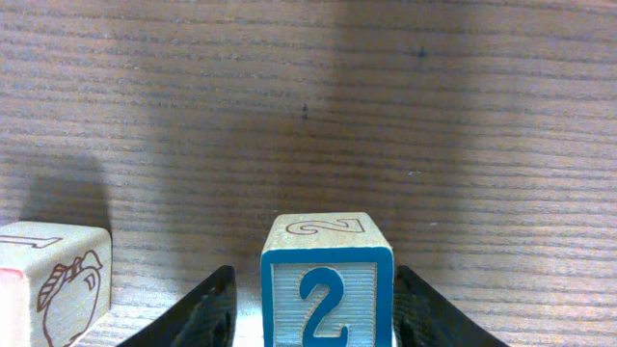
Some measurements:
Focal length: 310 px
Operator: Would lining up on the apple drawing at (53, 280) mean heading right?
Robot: no
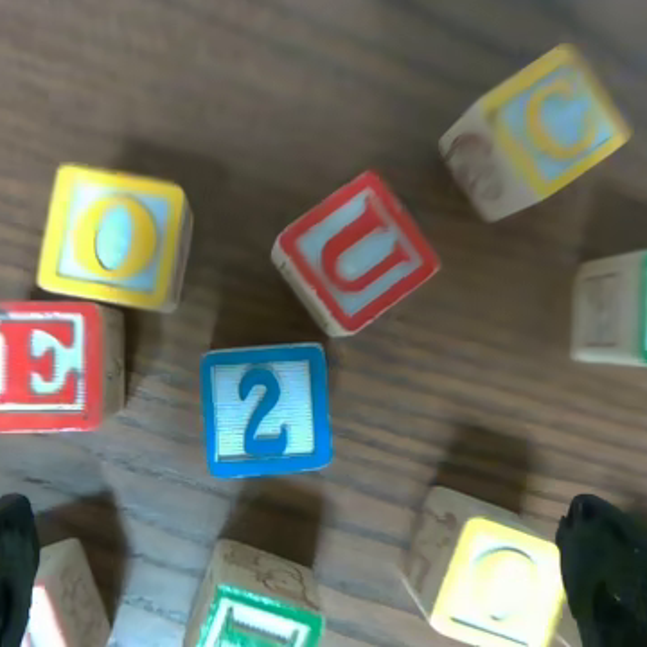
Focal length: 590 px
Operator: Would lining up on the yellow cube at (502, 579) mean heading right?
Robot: yes
